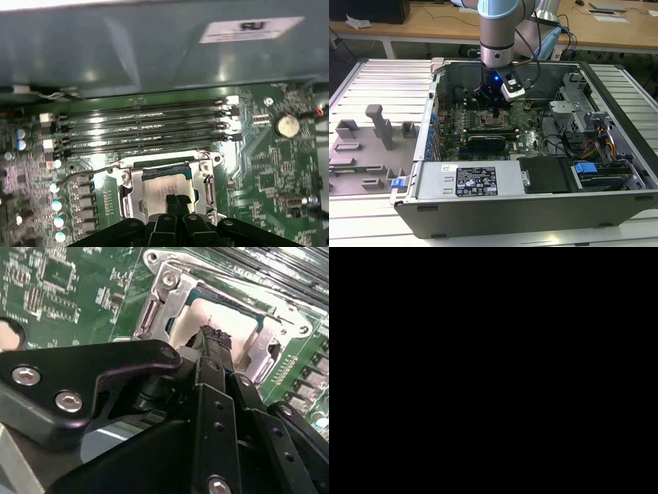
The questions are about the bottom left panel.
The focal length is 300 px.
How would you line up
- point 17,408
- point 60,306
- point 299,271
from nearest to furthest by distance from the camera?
point 17,408 < point 299,271 < point 60,306

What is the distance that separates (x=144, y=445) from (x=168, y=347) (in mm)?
49

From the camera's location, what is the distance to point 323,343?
0.167 meters

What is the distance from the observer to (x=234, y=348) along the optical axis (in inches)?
6.60

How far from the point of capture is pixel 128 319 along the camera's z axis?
0.175 metres

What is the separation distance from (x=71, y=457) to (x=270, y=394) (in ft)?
0.489

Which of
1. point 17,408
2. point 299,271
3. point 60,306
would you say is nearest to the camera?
point 17,408

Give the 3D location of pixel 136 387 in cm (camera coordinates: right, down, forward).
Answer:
(-1.0, 0.6, 10.8)

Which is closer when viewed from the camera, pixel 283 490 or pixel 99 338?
pixel 283 490

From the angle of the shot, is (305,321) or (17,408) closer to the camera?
(17,408)

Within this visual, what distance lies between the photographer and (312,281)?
5.90 inches

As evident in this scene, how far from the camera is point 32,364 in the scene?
0.076m

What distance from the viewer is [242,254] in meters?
0.147

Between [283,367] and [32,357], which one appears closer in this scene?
[32,357]

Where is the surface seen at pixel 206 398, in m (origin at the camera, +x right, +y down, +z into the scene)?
(0.013, 0.009, 0.091)

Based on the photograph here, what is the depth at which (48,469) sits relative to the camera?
66 mm

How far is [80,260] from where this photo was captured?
0.530 ft

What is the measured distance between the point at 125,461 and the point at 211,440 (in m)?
0.022

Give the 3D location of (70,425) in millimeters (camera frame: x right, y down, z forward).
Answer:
(-20, 12, 67)

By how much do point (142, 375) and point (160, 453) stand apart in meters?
0.035

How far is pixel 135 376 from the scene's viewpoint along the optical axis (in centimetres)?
10.0

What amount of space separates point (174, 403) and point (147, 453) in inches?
1.57
